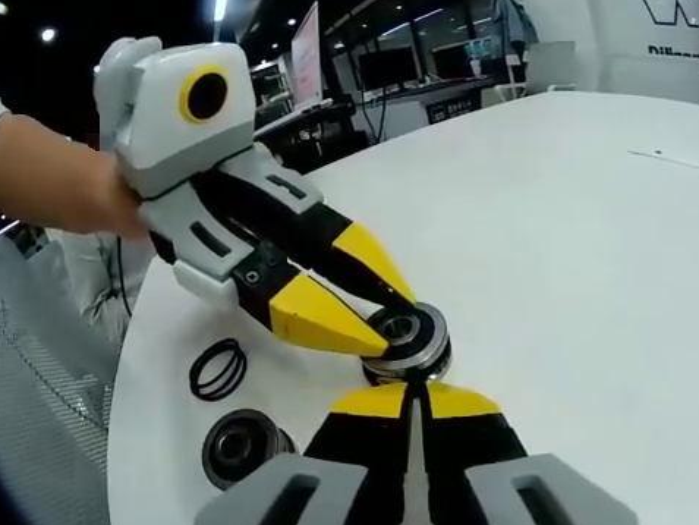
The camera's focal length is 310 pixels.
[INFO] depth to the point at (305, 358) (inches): 6
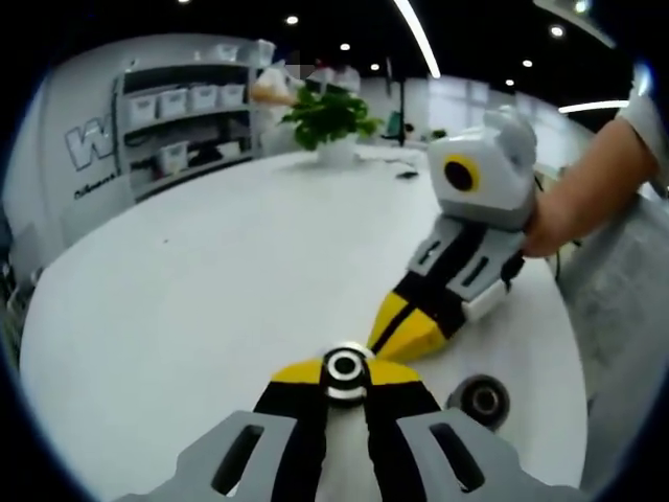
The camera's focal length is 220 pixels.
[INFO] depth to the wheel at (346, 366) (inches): 5
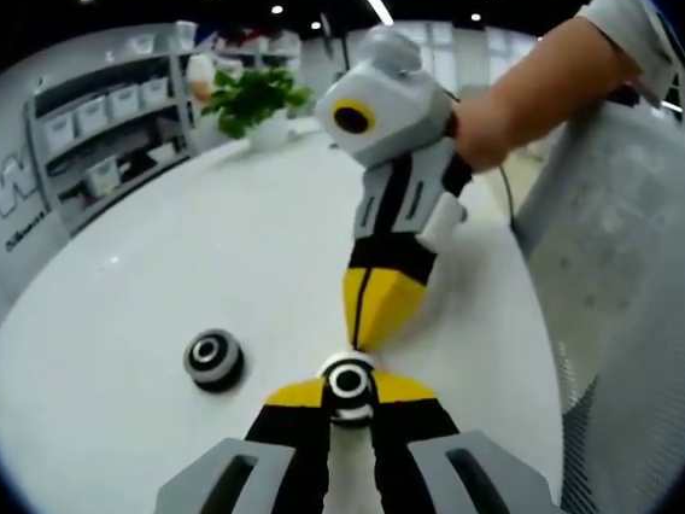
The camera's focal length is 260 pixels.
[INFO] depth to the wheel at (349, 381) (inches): 5
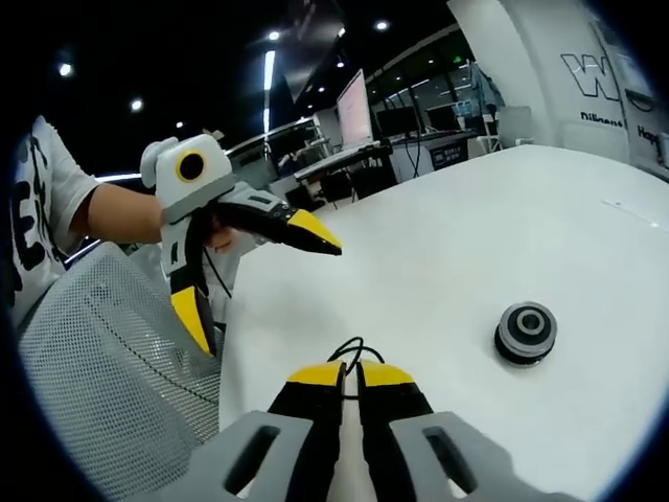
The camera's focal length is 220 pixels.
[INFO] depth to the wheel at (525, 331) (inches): 4
